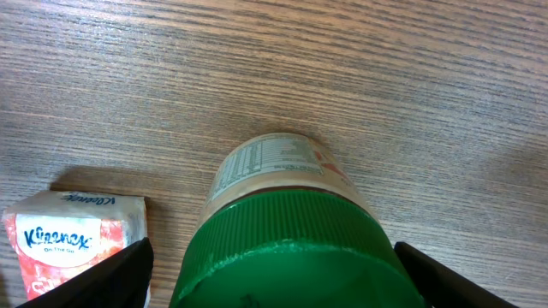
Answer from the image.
Is the pale nutrition label at pixel (282, 152) out of reach for the gripper fingertips if they can only go 2 cm in a straight line? (yes/no) yes
In reach or out of reach: with a 7 cm straight-line reach from the fingertips, is the ribbed green lid at pixel (289, 249) within reach? (yes/no) yes
